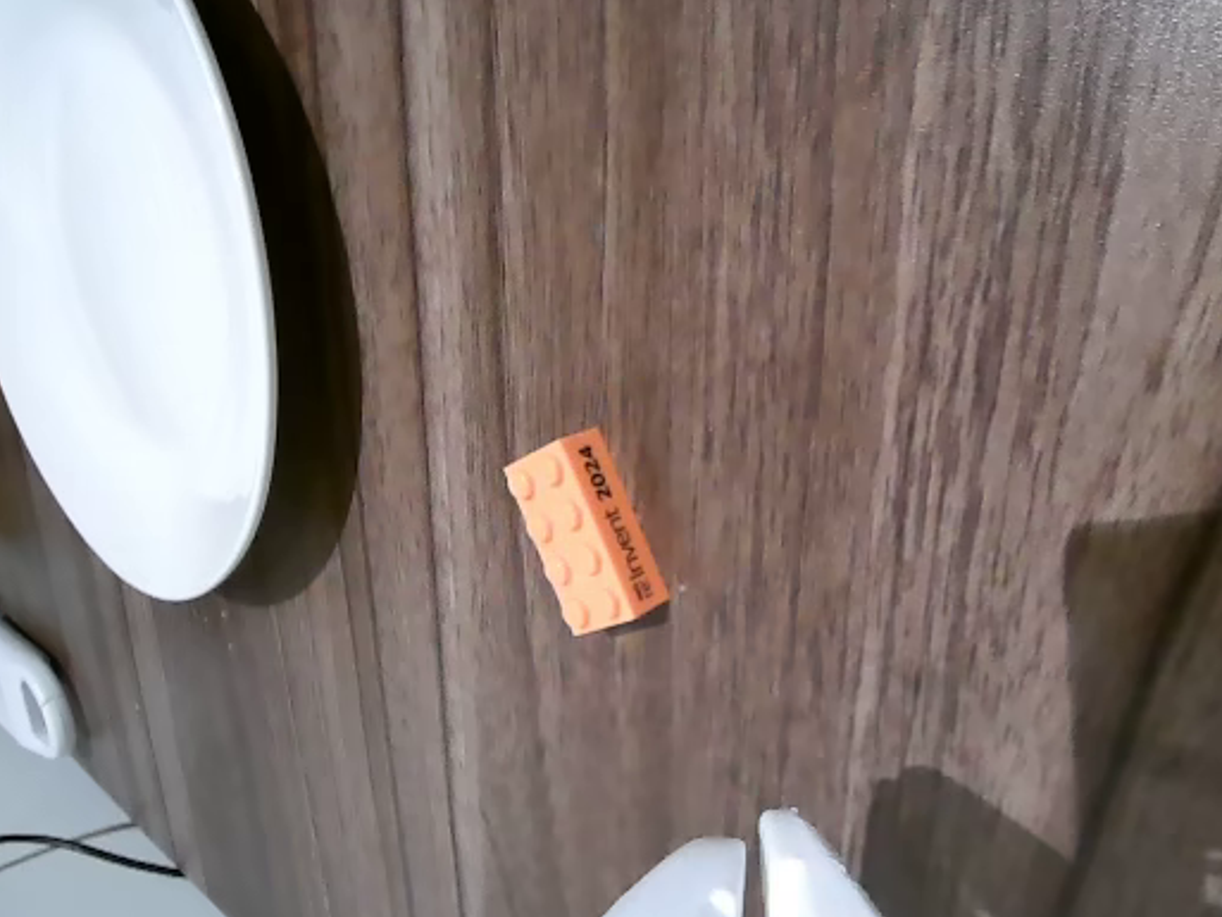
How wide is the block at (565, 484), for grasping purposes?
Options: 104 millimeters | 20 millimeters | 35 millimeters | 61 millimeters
20 millimeters
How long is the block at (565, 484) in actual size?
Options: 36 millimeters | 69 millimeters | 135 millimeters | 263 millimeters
36 millimeters
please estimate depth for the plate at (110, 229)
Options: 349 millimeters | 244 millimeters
244 millimeters
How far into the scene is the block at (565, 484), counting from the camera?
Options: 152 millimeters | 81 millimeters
152 millimeters
